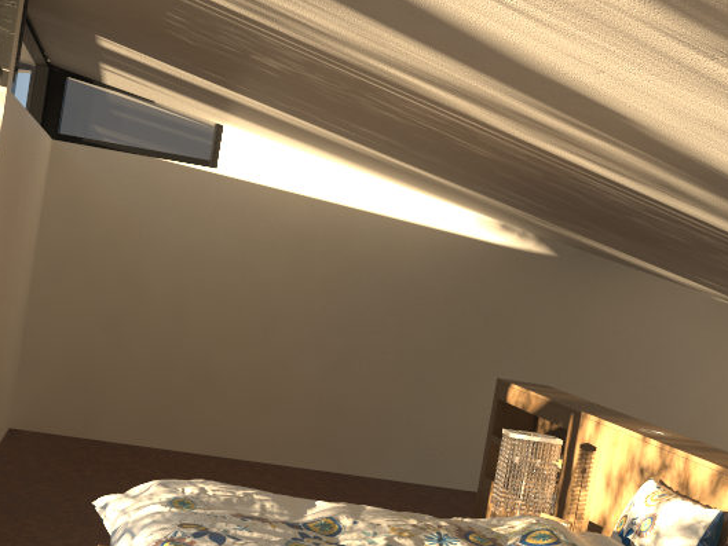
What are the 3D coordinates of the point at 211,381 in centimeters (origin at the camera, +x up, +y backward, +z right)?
(-76, -843, -107)

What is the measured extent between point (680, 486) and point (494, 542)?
0.88 metres

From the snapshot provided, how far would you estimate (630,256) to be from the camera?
8297 mm

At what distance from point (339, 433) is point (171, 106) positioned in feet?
8.41

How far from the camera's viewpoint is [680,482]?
459 cm

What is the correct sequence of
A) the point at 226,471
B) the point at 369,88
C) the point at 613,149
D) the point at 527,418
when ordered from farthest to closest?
the point at 226,471 → the point at 527,418 → the point at 369,88 → the point at 613,149

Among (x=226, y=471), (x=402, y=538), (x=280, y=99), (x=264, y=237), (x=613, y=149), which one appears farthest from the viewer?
(x=264, y=237)

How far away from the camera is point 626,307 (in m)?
8.98

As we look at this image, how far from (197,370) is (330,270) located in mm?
1169

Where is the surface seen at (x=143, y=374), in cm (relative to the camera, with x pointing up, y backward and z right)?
(-70, -834, -152)

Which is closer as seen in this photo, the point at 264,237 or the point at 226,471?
the point at 226,471

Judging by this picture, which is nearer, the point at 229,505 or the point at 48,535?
the point at 229,505

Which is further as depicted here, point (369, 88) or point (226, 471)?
point (226, 471)

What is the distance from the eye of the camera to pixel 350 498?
25.3ft

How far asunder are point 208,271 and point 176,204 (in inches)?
20.0

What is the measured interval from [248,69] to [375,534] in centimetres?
269

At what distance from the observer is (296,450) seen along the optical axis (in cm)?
856

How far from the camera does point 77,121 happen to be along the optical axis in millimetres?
8291

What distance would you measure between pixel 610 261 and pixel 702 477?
182 inches

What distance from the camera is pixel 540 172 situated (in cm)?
606

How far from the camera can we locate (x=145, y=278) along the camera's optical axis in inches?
328

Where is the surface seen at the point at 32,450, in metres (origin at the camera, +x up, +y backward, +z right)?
(-1.11, -7.53, -2.08)

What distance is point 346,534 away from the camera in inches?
156
